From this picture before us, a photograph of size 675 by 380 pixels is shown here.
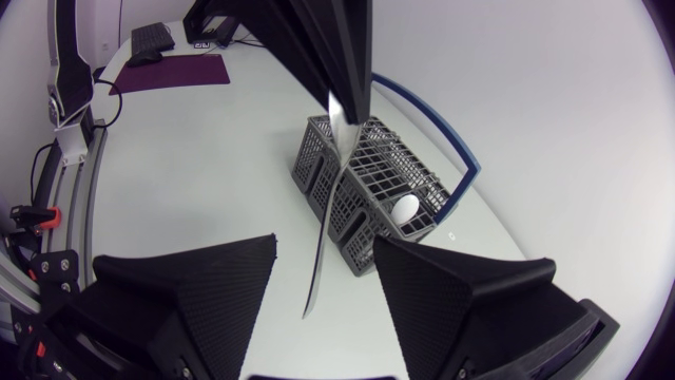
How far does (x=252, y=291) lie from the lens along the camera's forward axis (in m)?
0.088

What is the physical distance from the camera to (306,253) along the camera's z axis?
321 millimetres

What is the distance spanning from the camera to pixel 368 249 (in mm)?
289

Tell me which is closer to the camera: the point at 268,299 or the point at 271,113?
the point at 268,299

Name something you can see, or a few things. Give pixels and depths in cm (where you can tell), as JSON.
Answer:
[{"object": "knife", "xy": [324, 211]}, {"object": "blue-rimmed handle", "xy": [444, 129], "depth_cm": 24.4}, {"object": "basket", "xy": [368, 185], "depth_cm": 27.7}]

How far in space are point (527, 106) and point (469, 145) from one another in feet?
0.752

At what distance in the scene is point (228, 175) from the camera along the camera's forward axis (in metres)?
0.367

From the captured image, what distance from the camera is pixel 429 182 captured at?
332 millimetres

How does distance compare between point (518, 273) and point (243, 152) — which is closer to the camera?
point (518, 273)

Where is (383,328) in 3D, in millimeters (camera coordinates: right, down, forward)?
(75, 203, 271)

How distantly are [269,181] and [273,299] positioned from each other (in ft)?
0.640

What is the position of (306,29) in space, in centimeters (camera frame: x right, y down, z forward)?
(-0.7, -5.1, 7.1)

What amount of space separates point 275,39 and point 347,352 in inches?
12.27

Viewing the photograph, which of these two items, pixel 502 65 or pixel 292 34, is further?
pixel 502 65

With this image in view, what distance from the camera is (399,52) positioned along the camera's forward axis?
2.555ft

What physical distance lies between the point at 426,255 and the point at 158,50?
93.0 centimetres

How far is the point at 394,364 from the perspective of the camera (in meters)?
0.236

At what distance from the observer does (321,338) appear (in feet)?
0.792
